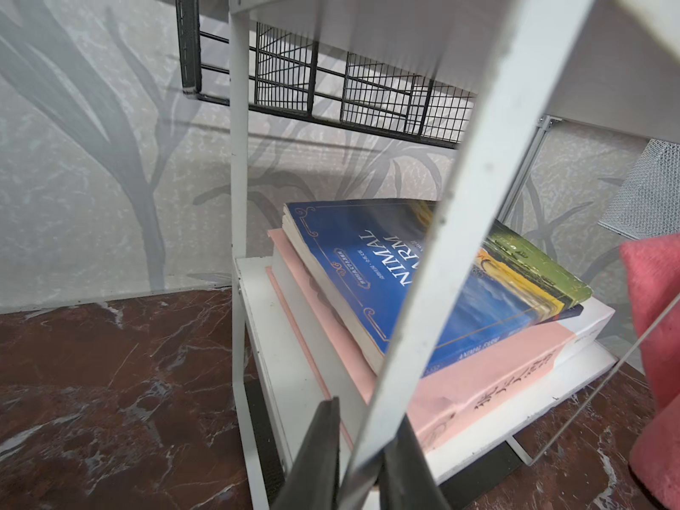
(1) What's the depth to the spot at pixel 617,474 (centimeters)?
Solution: 34.2 cm
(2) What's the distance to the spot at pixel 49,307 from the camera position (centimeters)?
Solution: 40.0 cm
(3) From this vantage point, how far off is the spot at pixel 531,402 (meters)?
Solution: 0.183 m
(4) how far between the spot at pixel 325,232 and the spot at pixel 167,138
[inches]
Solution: 12.6 in
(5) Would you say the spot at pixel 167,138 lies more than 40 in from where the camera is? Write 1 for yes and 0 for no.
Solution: 0
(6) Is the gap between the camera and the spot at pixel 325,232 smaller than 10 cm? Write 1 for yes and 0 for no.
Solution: 0
